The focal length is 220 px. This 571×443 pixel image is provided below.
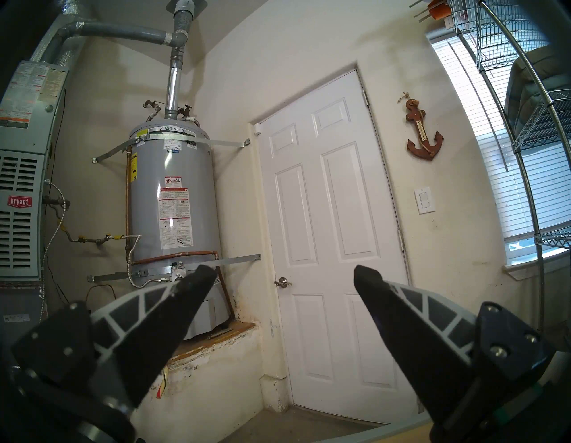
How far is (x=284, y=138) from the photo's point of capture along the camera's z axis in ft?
4.819

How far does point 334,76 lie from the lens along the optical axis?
1240 mm

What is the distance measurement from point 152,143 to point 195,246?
74.7cm

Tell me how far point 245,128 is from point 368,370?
179.4 centimetres

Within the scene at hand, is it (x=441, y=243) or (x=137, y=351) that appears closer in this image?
(x=137, y=351)

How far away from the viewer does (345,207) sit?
1194mm

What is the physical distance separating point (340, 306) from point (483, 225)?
79.2 centimetres

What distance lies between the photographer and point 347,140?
1.201 metres

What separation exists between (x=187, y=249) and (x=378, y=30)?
1722 millimetres

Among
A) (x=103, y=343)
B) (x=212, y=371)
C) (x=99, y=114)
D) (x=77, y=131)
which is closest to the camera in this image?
(x=103, y=343)

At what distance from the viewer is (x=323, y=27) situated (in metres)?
1.270

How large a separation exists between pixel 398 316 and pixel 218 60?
258.2 centimetres

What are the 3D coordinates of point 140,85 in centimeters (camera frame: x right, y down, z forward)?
(-141.3, -132.2, 184.7)

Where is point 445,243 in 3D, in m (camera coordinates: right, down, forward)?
(0.698, 0.098, 0.872)

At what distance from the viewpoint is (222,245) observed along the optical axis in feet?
5.680

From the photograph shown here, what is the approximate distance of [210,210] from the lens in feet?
5.109

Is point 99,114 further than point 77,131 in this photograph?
Yes

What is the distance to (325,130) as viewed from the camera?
1.286 meters

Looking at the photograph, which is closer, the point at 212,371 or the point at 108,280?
the point at 212,371

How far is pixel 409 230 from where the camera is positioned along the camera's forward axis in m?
0.967

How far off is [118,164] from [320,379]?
7.063 feet

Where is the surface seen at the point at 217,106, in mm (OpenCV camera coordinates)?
(-610, -1045, 1903)

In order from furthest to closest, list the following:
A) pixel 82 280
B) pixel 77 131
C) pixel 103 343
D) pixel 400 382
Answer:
pixel 77 131
pixel 82 280
pixel 400 382
pixel 103 343
